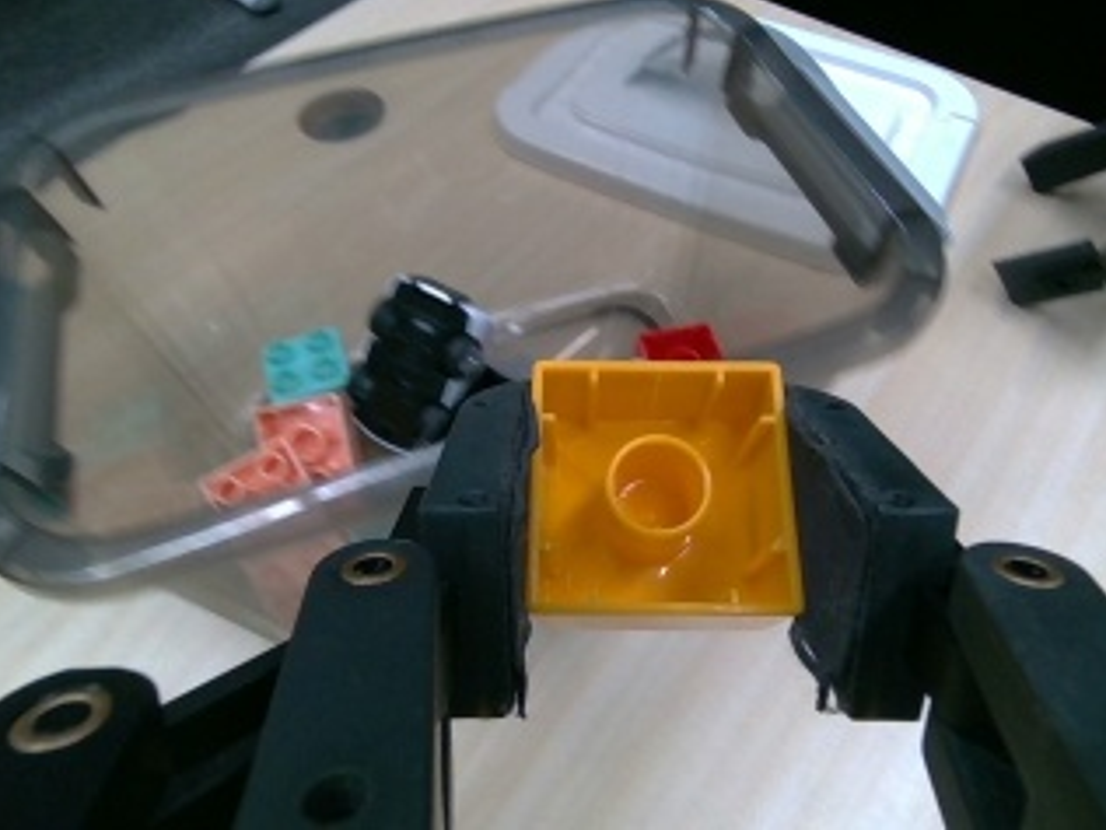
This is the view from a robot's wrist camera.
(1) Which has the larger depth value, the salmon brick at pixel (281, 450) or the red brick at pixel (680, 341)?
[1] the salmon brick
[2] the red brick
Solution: 2
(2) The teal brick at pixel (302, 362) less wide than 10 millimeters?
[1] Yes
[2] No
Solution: 2
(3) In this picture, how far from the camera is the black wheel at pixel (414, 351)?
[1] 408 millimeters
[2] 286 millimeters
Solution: 2
